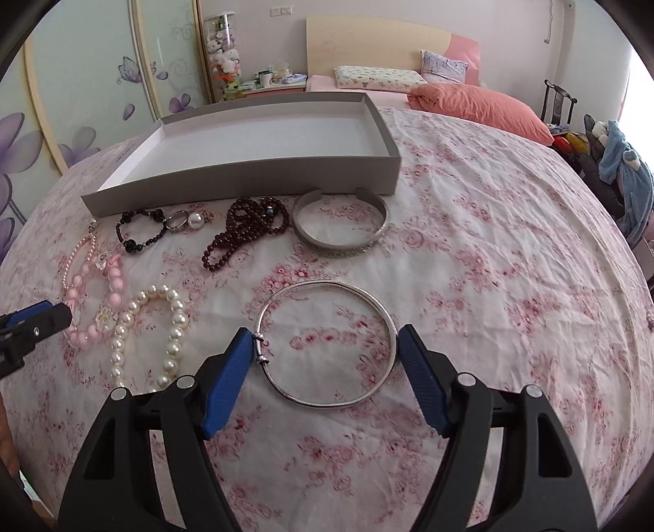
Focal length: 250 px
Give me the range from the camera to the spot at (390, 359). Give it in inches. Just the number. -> 4.5
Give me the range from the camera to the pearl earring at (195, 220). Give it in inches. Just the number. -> 6.5
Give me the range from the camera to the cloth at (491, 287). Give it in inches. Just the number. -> 5.4
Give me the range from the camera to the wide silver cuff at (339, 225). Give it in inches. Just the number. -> 6.7
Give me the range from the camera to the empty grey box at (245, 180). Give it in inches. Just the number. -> 6.9
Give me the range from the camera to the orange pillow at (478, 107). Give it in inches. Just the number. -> 30.8
